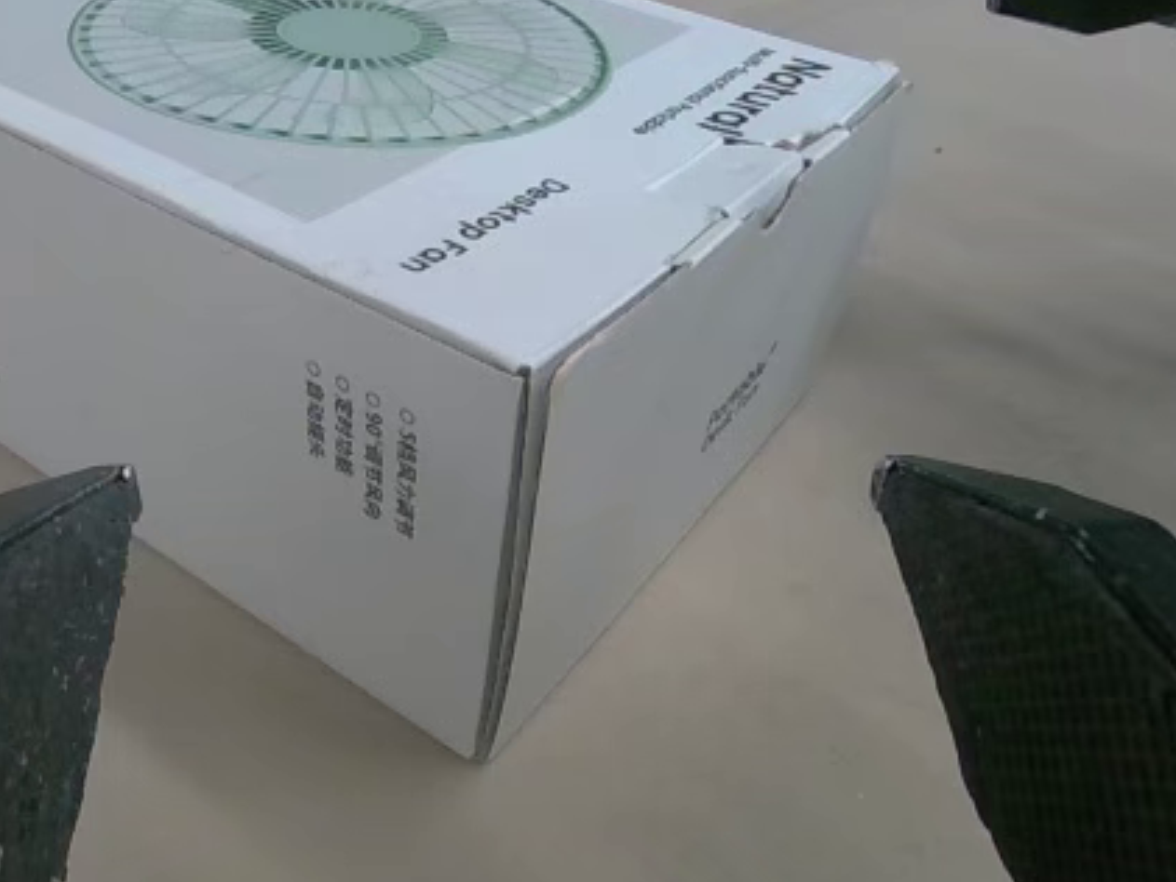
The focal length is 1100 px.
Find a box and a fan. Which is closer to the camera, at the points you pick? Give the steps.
Box: at (434, 260), depth ≈ 15.8 cm
Fan: at (328, 51), depth ≈ 21.5 cm
Compare the depths: 15.8 < 21.5
Closer: box
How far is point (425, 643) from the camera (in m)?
0.177
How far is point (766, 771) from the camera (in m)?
0.188
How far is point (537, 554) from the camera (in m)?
0.162
